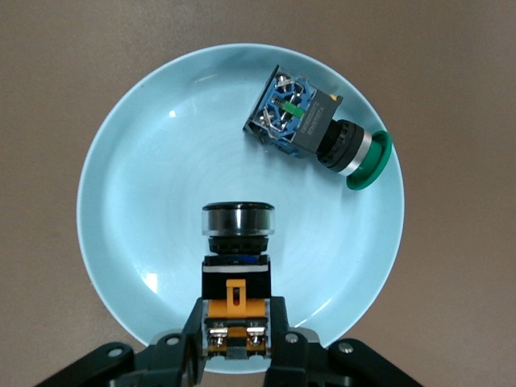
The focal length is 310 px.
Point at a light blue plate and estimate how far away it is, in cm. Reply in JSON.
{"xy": [171, 152], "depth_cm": 17.7}
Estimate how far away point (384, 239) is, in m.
0.20
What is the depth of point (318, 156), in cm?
18.0
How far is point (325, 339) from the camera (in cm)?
19.3
